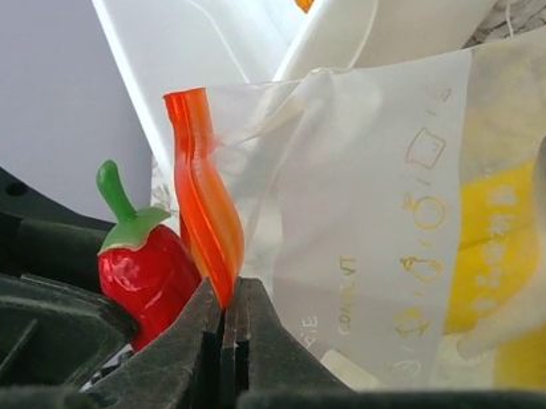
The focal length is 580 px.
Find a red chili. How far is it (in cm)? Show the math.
Location: (148, 266)
Endpoints: (98, 269), (170, 229)
Span in pixels = √((170 − 98)² + (269 − 229)²) = 82 px
Physical span ≈ 2.3 cm
Depth = focal length × physical span / span in pixels = 580 × 2.3 / 82 = 16.3 cm
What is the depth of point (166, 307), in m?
0.158
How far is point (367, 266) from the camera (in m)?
0.181
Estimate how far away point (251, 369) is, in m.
0.086
